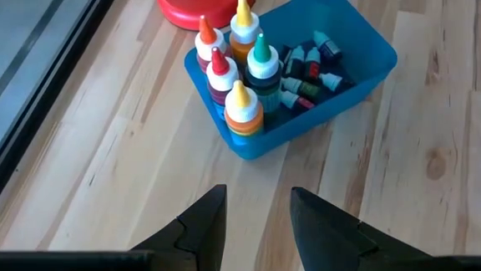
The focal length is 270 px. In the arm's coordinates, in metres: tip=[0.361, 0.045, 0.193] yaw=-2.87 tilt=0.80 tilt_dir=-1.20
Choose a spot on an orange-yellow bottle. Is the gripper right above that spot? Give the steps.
Orange-yellow bottle: pixel (245, 20)
Spot straight below the gripper: (269, 249)
Error right in the image ≈ -0.010 m
Error up in the image ≈ 0.182 m
Image right, in the arm's axes = (cos(yaw), sin(yaw)) = (cos(-2.87), sin(-2.87)) = (-0.963, -0.268)
Image up, in the arm's axes = (-sin(yaw), cos(yaw)) = (0.268, -0.963)
Move = error right × image right + error up × image up = -0.010 × (-0.963, -0.268) + 0.182 × (0.268, -0.963) = (0.058, -0.173) m
New position = tip + move = (0.361, 0.045) + (0.058, -0.173) = (0.419, -0.128) m
Distance to move = √(0.058² + (-0.173)²) = 0.182 m
Lined up (within 0.02 m)? 0.182 ≥ 0.02, so no
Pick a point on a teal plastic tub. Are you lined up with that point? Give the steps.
Teal plastic tub: pixel (331, 17)
Spot straight below the gripper: (269, 249)
Error right in the image ≈ 0.086 m
Error up in the image ≈ 0.249 m
Image right, in the arm's axes = (cos(yaw), sin(yaw)) = (cos(-2.87), sin(-2.87)) = (-0.963, -0.268)
Image up, in the arm's axes = (-sin(yaw), cos(yaw)) = (0.268, -0.963)
Move = error right × image right + error up × image up = 0.086 × (-0.963, -0.268) + 0.249 × (0.268, -0.963) = (-0.016, -0.263) m
New position = tip + move = (0.361, 0.045) + (-0.016, -0.263) = (0.345, -0.218) m
Distance to move = √((-0.016)² + (-0.263)²) = 0.263 m
Lined up (within 0.02 m)? 0.263 ≥ 0.02, so no
